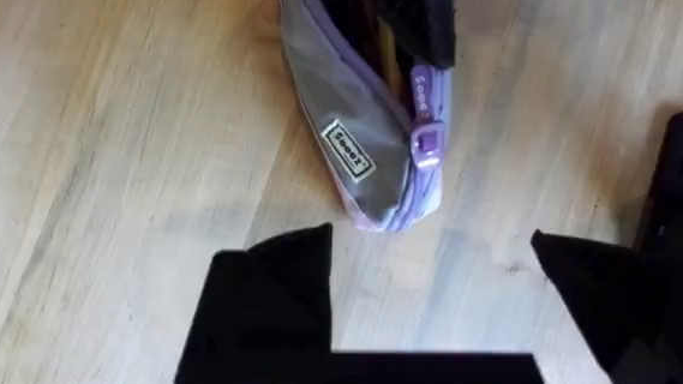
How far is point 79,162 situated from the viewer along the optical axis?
311 millimetres

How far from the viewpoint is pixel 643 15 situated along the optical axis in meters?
0.358

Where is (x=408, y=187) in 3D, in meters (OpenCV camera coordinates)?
(0.039, -0.002, 0.257)

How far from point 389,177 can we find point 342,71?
0.222 ft

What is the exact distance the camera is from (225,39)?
12.81 inches

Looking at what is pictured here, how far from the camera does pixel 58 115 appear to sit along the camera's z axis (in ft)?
1.021

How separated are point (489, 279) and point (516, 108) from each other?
0.440 feet

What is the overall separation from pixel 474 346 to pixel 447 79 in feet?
0.668

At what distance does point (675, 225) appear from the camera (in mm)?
334

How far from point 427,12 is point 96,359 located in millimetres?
313

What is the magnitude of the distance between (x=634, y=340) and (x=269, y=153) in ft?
0.803

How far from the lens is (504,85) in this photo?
13.55 inches

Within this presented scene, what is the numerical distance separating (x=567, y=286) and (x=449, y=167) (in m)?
0.162

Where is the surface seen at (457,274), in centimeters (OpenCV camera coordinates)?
(8.9, 6.3, 33.4)

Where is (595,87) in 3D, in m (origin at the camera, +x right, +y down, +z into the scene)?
(0.202, -0.083, 0.351)

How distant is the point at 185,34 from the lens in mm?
323

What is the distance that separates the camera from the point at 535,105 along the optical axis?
0.346m

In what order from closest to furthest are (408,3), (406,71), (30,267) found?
(408,3) < (406,71) < (30,267)

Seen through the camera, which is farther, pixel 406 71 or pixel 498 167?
pixel 498 167

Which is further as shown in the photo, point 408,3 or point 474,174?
point 474,174

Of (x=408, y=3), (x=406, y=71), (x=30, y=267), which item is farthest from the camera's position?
(x=30, y=267)

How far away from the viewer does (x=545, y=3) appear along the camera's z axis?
0.351 m

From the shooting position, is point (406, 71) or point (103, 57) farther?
point (103, 57)
